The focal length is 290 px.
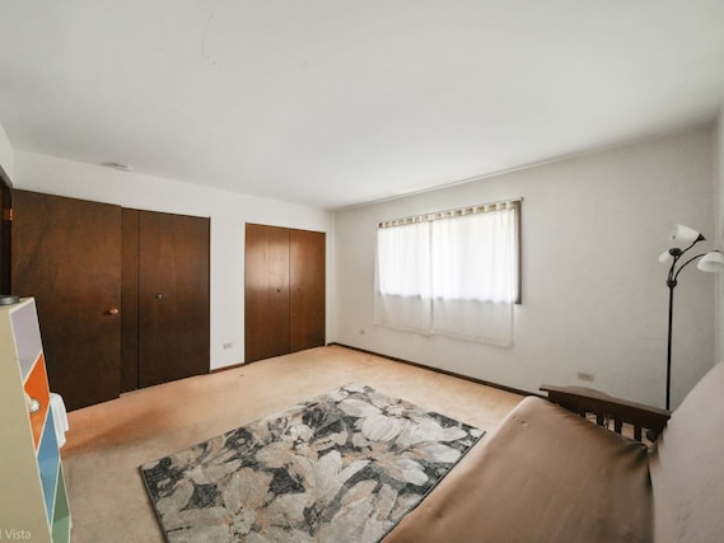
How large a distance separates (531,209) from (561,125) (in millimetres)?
1016

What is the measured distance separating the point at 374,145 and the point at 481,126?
86 cm

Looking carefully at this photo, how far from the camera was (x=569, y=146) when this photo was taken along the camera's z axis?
264cm

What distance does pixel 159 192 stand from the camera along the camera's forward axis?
10.7 feet

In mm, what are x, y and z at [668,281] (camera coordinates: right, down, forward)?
(2297, 76, 2284)

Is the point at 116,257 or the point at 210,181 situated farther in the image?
the point at 210,181

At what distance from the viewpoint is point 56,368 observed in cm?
251

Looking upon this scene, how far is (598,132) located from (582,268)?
3.91 feet

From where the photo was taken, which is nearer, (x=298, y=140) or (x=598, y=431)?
(x=598, y=431)

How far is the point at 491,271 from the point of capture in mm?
3374

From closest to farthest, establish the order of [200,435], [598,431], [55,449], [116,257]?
[55,449] < [598,431] < [200,435] < [116,257]

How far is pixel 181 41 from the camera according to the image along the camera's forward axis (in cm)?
136

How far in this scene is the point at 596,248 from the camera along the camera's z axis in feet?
9.09

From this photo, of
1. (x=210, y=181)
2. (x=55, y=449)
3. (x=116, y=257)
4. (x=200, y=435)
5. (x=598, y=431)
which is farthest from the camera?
(x=210, y=181)

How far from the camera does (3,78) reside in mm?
1556

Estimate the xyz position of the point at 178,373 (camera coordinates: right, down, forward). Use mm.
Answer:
(-2247, 1240, 3394)

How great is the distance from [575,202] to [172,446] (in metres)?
4.07

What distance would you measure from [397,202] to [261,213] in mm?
2044

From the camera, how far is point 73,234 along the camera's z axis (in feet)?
8.55

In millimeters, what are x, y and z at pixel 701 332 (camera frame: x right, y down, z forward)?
(2626, 474, 2369)

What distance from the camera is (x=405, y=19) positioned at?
4.22 ft

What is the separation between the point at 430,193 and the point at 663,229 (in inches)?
88.6

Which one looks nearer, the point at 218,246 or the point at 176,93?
the point at 176,93
